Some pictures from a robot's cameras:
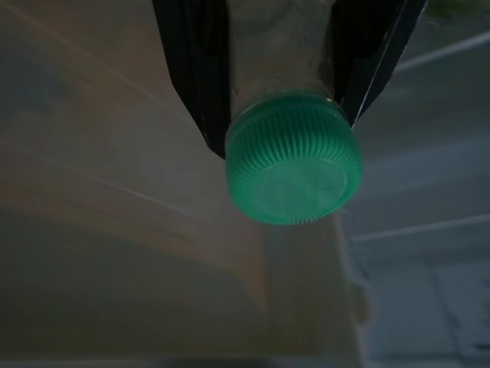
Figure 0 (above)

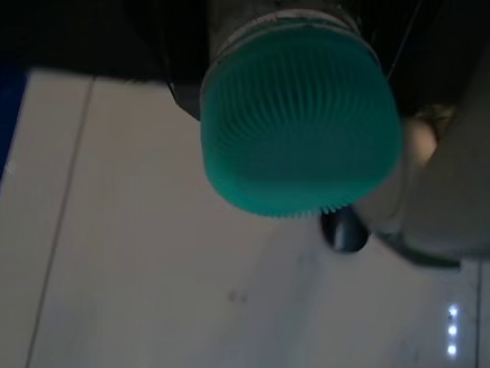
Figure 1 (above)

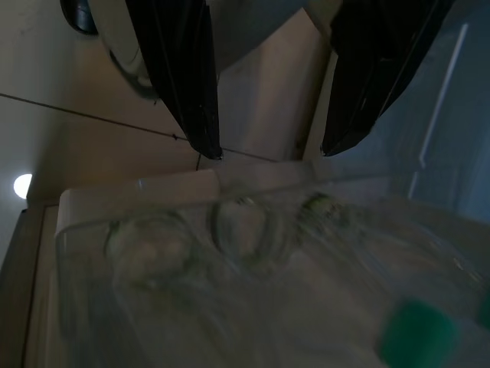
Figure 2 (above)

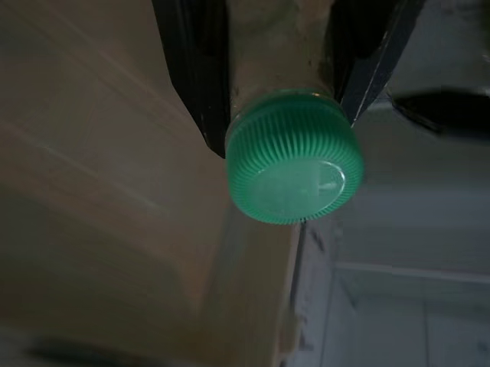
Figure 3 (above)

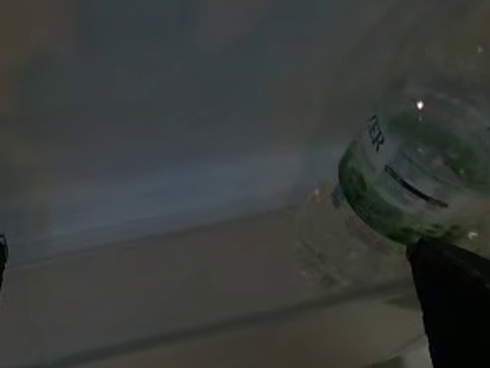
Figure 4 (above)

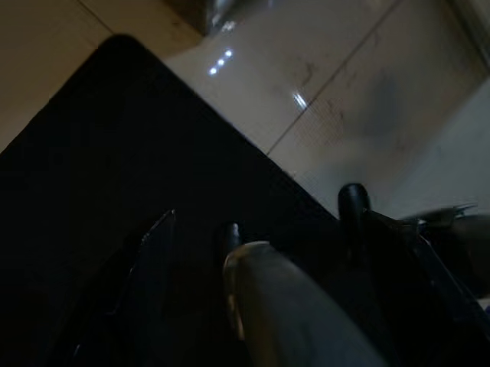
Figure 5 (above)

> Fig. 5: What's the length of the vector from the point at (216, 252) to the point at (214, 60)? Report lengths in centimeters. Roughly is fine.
39 cm
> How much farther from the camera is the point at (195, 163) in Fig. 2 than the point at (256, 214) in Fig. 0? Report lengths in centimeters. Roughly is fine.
55 cm
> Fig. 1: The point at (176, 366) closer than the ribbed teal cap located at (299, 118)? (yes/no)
no
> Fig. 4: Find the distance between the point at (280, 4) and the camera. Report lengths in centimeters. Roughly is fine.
27 cm
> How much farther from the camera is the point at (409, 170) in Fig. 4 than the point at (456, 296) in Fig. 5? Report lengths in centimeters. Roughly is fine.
17 cm
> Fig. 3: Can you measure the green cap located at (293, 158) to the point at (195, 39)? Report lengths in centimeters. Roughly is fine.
3 cm
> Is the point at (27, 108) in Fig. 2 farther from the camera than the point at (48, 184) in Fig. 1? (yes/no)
no
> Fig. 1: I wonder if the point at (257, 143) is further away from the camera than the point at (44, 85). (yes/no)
no
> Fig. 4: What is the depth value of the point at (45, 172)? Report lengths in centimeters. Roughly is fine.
28 cm
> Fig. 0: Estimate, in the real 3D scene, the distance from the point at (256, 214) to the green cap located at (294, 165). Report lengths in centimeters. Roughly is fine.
2 cm
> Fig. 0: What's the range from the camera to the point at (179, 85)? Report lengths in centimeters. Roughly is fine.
7 cm
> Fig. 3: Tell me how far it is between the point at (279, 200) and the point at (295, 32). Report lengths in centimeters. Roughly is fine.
4 cm
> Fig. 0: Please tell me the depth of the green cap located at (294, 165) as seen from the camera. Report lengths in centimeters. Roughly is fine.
6 cm
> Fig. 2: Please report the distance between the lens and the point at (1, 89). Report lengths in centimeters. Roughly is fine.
44 cm
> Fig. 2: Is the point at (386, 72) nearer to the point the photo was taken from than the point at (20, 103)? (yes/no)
yes
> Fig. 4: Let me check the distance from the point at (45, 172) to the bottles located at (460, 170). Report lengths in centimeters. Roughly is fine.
17 cm
